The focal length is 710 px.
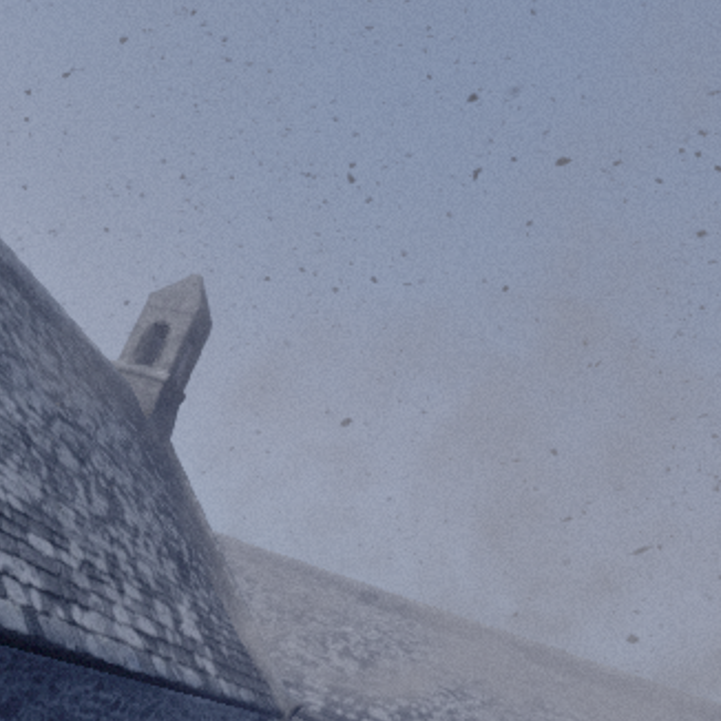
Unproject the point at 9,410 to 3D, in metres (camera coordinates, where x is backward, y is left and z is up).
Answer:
(-8.77, 4.65, -0.64)

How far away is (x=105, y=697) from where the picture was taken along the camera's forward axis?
310 inches

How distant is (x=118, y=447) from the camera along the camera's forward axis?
13.4m

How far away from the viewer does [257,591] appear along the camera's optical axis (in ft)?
96.3

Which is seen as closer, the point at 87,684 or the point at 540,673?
the point at 87,684

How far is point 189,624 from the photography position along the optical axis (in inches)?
456

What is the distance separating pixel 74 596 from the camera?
754 centimetres

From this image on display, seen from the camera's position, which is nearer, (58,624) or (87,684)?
(58,624)

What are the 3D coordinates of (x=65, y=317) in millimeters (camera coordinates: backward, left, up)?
(-15335, 6621, 943)

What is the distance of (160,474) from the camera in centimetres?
1593

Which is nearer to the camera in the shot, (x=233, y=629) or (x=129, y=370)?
(x=233, y=629)

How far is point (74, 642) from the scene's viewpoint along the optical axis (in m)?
6.83

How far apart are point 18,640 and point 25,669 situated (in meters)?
0.68

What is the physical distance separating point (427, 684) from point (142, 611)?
62.4 feet

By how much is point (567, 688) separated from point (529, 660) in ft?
6.11

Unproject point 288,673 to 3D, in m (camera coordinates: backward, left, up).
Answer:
(-24.57, 2.60, -11.60)

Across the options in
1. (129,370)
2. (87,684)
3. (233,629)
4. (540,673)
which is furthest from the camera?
(540,673)

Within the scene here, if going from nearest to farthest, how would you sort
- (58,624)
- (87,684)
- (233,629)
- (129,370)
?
(58,624), (87,684), (233,629), (129,370)

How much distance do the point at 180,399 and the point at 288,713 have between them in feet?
29.2

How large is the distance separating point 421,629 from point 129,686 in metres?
22.6

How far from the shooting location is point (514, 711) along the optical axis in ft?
82.7

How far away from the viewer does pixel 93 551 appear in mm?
8968

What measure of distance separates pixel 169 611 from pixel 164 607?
0.16 metres
